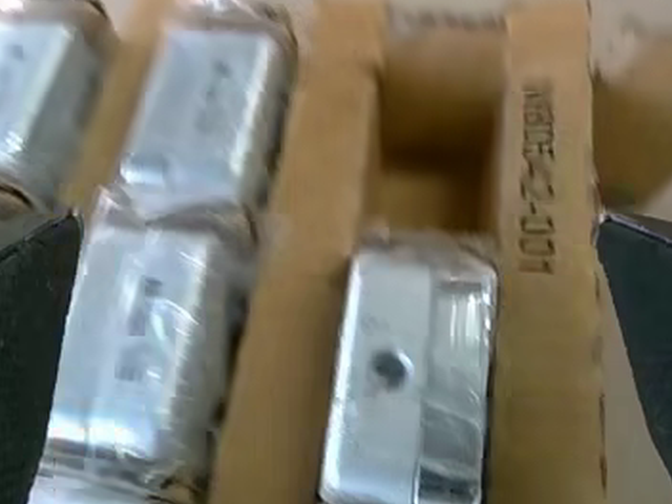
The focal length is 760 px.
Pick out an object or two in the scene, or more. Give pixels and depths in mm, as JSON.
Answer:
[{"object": "low tan cardboard divider tray", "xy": [548, 184], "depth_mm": 147}]

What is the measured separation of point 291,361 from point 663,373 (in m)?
0.062

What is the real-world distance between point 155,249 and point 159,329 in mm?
15

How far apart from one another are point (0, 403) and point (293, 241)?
76 mm

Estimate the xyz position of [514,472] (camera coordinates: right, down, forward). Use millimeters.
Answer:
(28, 35, 126)

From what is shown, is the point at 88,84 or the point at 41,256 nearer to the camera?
the point at 41,256

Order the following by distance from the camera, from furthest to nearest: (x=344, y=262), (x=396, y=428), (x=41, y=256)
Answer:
(x=344, y=262) > (x=396, y=428) > (x=41, y=256)

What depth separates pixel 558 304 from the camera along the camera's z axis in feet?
0.451

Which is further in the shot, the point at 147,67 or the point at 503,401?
the point at 147,67

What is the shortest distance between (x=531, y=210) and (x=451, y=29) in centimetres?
4.5

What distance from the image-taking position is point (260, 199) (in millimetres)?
144

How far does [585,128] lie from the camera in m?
0.152

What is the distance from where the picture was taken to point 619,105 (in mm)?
158

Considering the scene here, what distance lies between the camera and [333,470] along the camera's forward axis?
11.5cm

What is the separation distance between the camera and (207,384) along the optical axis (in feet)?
0.408

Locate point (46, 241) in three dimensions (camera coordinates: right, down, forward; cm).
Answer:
(-3.4, -0.1, 8.7)

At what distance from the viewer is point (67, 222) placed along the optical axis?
9.8 cm

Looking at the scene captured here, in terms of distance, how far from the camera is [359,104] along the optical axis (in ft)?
0.519
